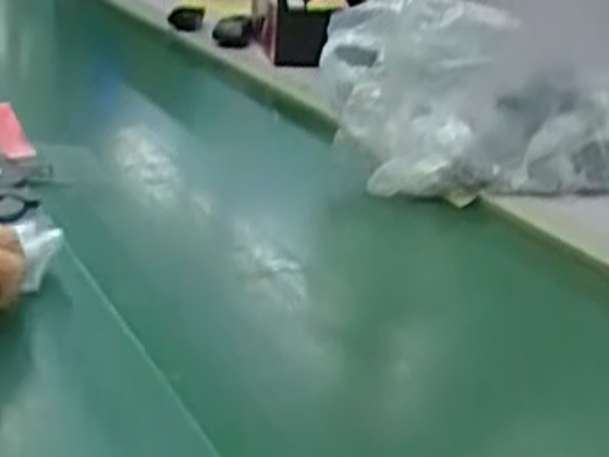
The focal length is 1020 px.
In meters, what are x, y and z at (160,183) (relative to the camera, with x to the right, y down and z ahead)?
(-0.148, -0.046, 1.033)

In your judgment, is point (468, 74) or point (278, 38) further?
point (278, 38)

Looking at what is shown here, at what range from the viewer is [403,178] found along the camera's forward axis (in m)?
0.98

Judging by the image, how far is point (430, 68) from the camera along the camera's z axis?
1016 millimetres

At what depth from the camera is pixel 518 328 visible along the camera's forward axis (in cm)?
103.5

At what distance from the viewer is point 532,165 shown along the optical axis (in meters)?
1.02

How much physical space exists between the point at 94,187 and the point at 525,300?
435 mm

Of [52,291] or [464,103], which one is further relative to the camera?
[464,103]

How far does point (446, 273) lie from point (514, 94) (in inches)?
9.20

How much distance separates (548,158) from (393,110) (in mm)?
162

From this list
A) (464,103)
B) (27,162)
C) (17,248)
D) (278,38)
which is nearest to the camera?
(17,248)

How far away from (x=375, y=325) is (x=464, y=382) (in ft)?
0.40

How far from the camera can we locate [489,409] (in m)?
1.11

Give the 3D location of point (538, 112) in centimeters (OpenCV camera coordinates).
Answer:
(25.2, -12.6, 111.2)

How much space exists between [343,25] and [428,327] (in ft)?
1.02

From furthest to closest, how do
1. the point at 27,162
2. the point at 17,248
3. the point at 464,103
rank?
1. the point at 464,103
2. the point at 27,162
3. the point at 17,248

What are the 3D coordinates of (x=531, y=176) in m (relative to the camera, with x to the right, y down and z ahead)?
(0.222, -0.051, 1.009)

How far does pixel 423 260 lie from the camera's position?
1011 millimetres

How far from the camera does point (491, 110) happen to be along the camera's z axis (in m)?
1.12

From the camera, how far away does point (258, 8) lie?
150.6 centimetres

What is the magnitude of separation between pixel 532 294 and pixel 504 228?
0.07 meters

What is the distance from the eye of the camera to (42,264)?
0.73m

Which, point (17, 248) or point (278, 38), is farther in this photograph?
point (278, 38)
